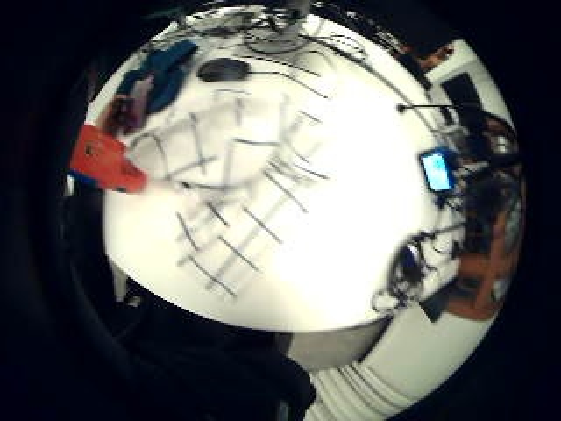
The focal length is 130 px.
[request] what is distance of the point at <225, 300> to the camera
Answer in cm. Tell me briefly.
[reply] The point at <225, 300> sits 16.4 centimeters from the camera.
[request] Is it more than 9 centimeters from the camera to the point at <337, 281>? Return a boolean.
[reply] True
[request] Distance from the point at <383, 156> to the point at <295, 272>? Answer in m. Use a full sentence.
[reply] Measured point to point, the point at <295, 272> and the point at <383, 156> are 0.301 meters apart.
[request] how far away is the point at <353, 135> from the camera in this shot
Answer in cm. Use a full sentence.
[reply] The point at <353, 135> lies at roughly 23.3 centimeters from the camera.
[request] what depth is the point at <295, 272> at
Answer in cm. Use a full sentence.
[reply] The z-distance from the camera to the point at <295, 272> is 19.2 centimeters.
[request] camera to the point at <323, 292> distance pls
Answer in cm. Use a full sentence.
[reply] Measured from the camera, the point at <323, 292> is 19.6 centimeters away.
